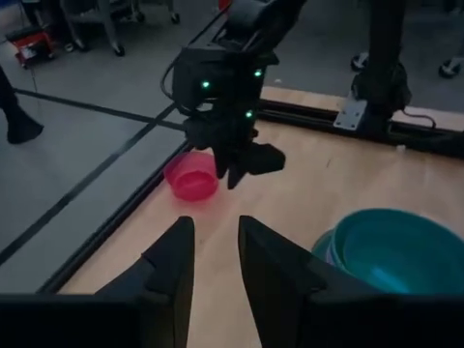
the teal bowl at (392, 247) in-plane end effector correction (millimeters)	right 245, down 162
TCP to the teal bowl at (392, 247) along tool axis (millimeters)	242
